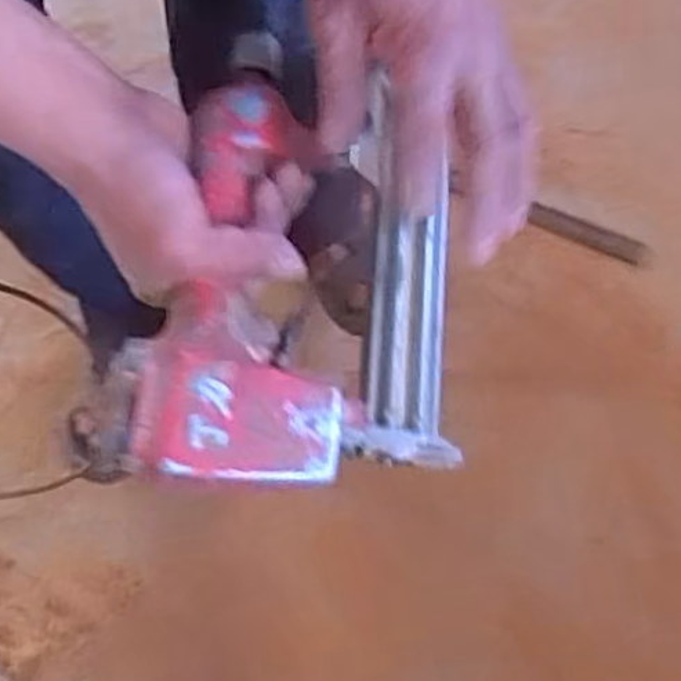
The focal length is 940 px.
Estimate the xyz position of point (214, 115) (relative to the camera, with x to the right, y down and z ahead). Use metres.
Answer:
(-0.064, -0.114, 0.464)

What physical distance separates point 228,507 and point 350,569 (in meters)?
0.152

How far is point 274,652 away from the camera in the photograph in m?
1.028

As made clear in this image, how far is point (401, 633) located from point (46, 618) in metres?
0.398

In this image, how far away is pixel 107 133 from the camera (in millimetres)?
419

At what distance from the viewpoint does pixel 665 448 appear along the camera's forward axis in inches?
44.80

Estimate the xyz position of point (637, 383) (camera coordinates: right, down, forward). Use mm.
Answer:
(358, 49, 1158)

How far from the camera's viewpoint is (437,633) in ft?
3.409

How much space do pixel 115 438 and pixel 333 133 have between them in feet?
0.564

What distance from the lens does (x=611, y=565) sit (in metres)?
1.089

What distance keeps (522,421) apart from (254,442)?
0.746m

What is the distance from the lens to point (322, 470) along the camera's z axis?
1.413 feet

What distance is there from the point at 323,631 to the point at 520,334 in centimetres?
41.5

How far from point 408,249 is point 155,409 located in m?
0.163

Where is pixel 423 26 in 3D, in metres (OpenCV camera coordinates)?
(0.036, -0.138, 0.404)

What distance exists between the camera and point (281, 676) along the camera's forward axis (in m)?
1.020

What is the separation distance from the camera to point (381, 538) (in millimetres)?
1057

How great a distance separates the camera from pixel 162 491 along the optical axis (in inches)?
43.35
